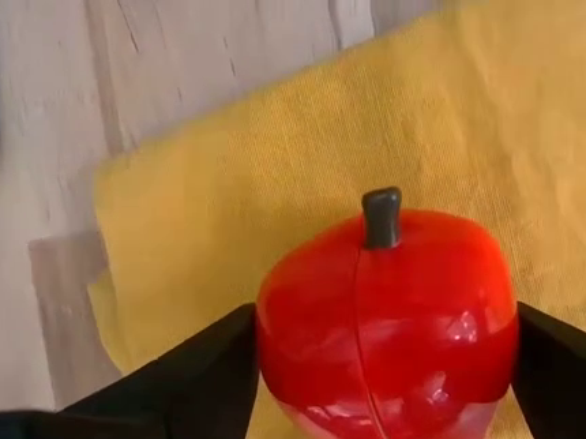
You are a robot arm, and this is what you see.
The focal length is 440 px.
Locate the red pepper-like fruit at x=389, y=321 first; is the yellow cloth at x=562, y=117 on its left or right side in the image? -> right
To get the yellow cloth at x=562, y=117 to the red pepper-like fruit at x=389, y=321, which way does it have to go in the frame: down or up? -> down
